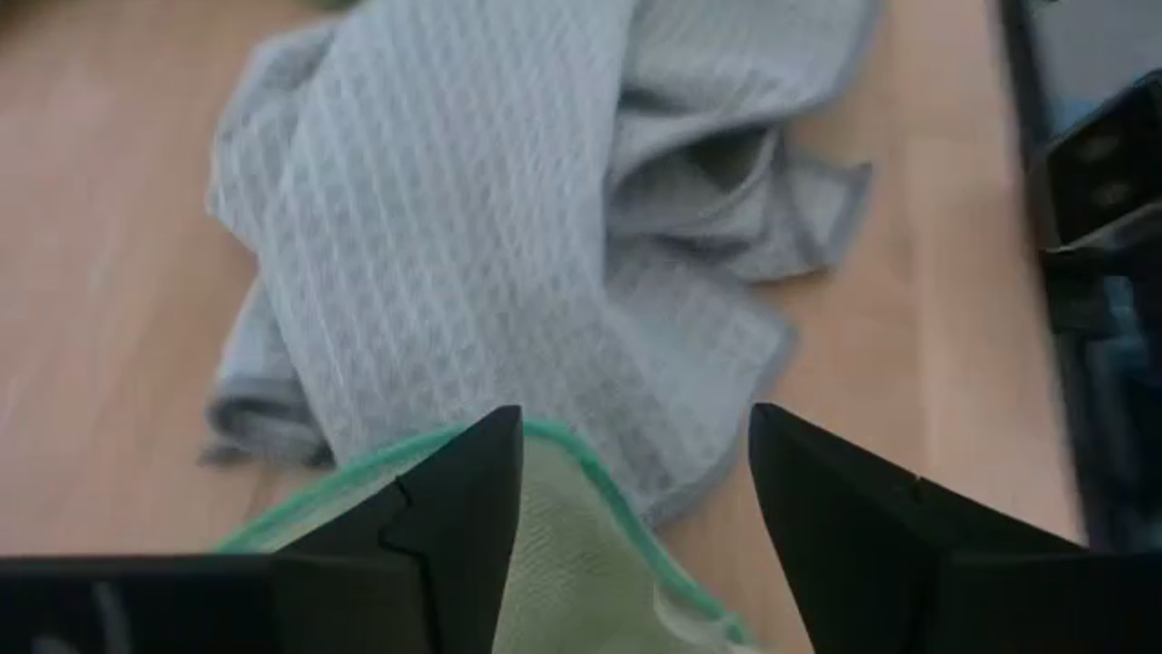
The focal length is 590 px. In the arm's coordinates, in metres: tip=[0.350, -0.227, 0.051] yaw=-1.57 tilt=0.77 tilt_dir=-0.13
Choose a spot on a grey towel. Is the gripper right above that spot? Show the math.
Grey towel: pixel (527, 217)
Going straight down, the gripper lands at: (608, 470)
Error right in the image ~ -0.022 m
Error up in the image ~ 0.060 m
Image right, in the arm's axes = (cos(yaw), sin(yaw)) = (cos(-1.57), sin(-1.57)) = (0.001, -1.000)
Image up, in the arm's axes = (-sin(yaw), cos(yaw)) = (1.000, 0.001)
Move = error right * image right + error up * image up = -0.022 * (0.001, -1.000) + 0.060 * (1.000, 0.001) = (0.060, 0.022) m
New position = tip + move = (0.350, -0.227) + (0.060, 0.022) = (0.410, -0.205) m
Distance to move = sqrt(0.060**2 + 0.022**2) = 0.064 m
Lined up (within 0.02 m)? 0.064 >= 0.02, so no
